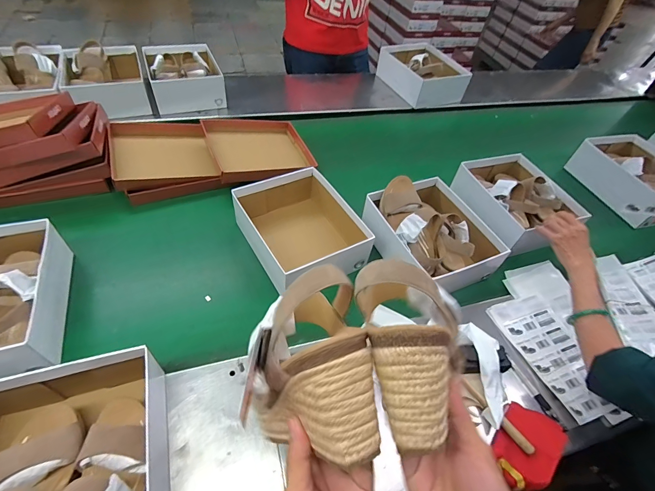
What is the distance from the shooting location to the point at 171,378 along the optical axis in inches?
22.62

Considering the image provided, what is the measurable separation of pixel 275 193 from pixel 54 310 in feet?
1.648

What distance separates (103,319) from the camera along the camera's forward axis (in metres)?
0.639

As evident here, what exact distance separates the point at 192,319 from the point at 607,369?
742mm

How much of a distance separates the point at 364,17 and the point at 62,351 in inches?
60.26

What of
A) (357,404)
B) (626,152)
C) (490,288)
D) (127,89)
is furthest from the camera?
(626,152)

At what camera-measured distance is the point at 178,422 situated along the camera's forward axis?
1.748 ft

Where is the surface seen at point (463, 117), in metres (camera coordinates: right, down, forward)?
(0.559, -0.529, 1.375)

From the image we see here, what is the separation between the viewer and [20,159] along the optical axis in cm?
72.1

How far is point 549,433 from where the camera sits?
1.829 ft

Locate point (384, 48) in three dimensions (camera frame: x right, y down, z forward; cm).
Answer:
(24.5, -84.2, 142.9)

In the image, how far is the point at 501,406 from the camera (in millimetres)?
573

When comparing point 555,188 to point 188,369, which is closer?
point 188,369

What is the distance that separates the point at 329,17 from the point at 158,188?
1.018 meters

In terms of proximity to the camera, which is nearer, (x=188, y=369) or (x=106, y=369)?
(x=106, y=369)

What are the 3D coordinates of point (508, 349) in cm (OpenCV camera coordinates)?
(36.1, 20.7, 66.5)

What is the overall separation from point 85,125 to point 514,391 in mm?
1133

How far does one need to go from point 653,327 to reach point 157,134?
1.259m

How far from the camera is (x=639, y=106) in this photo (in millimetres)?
1681

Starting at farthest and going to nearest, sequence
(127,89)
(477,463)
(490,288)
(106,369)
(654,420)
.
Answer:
(127,89) > (490,288) > (654,420) > (106,369) > (477,463)

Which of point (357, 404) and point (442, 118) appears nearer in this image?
point (357, 404)

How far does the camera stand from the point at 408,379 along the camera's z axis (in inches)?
8.53

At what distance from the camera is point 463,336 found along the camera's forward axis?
644mm
